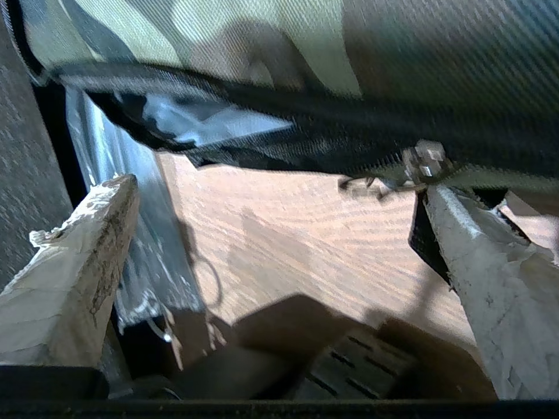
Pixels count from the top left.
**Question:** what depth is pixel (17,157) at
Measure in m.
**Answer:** 0.464

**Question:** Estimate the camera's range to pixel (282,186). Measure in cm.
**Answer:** 37.1

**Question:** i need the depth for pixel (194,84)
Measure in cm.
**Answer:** 12.5

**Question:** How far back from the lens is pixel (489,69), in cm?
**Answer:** 8.6

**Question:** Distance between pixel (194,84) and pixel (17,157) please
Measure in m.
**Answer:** 0.462

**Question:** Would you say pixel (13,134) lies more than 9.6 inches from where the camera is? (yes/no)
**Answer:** Yes

